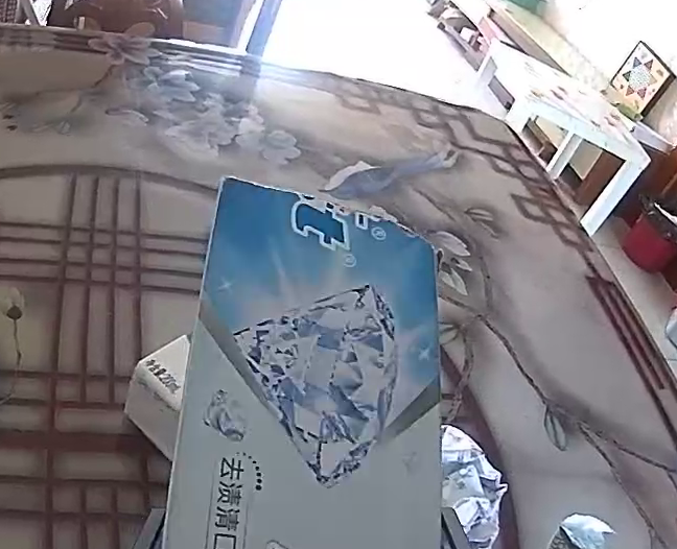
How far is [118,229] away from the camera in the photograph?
377mm

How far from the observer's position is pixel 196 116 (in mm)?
506

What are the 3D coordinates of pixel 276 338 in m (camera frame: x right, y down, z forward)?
(-0.011, 0.011, 0.112)

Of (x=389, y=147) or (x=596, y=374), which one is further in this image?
(x=389, y=147)

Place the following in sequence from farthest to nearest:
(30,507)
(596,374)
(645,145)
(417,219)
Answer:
(645,145), (417,219), (596,374), (30,507)

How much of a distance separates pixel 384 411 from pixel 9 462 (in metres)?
0.208

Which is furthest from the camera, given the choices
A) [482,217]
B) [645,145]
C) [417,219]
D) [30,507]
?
[645,145]

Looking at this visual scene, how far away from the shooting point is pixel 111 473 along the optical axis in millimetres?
260

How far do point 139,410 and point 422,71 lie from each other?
3047 mm

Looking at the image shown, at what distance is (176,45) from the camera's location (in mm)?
598

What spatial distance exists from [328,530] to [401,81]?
2.929 meters

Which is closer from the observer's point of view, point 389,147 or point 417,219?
point 417,219

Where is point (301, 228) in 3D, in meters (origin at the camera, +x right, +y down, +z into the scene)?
(-0.007, -0.009, 0.127)

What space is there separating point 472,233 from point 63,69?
1.225 feet

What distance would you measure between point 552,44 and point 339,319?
11.106ft

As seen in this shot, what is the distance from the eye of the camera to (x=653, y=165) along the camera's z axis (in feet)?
8.405

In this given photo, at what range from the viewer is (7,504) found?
0.230 meters

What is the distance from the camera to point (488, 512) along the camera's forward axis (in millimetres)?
268

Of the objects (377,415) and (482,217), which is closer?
(377,415)

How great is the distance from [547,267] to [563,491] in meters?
0.230

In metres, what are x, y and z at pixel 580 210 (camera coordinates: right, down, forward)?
(1.005, -0.289, 2.548)

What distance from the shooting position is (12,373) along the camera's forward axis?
27.6 cm

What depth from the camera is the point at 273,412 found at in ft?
0.343
